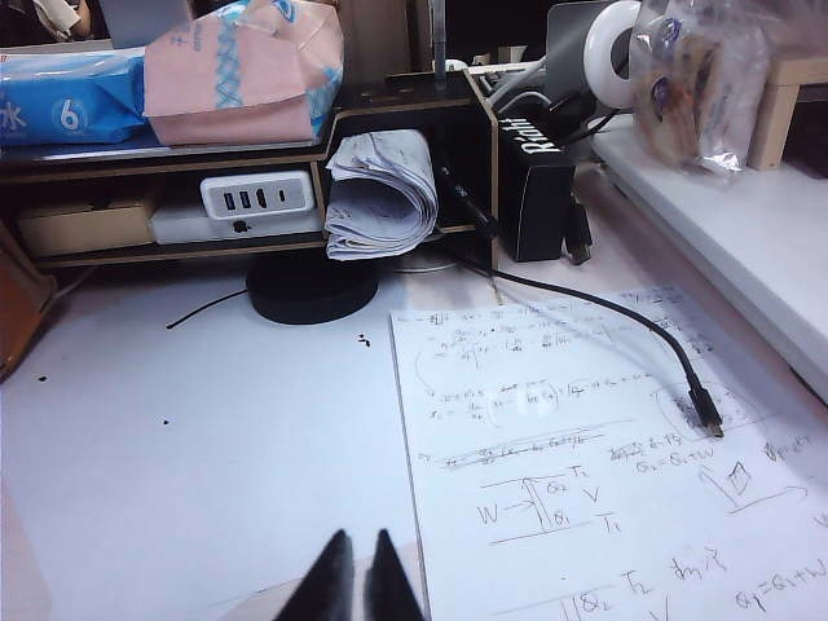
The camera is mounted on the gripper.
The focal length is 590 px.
Determine how far the end effector tips are from the written sheet at [582, 453].
(a) 433mm
(b) 229mm
b
